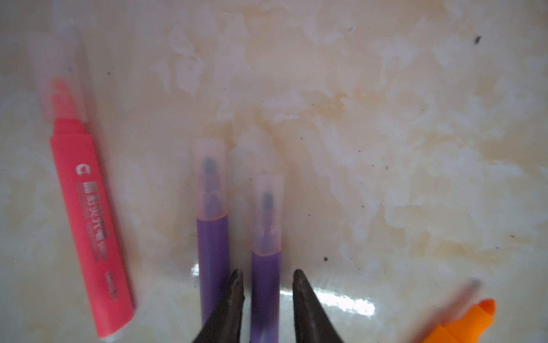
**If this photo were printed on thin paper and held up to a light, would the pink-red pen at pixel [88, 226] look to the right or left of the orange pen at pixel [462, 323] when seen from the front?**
left

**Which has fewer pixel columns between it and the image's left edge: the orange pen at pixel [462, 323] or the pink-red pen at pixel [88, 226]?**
the pink-red pen

